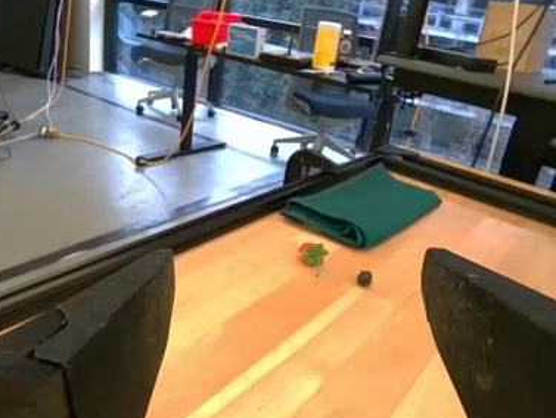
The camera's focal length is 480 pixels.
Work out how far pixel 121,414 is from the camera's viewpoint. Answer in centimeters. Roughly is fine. roughly 8 centimeters
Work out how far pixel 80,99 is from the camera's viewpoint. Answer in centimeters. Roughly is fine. roughly 389 centimeters
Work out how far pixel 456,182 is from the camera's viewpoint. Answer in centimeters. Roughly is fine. roughly 78 centimeters
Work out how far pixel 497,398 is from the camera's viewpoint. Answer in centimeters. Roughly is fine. roughly 8 centimeters
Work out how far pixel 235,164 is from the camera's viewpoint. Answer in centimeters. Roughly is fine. roughly 312 centimeters
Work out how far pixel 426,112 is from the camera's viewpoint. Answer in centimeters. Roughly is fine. roughly 305 centimeters
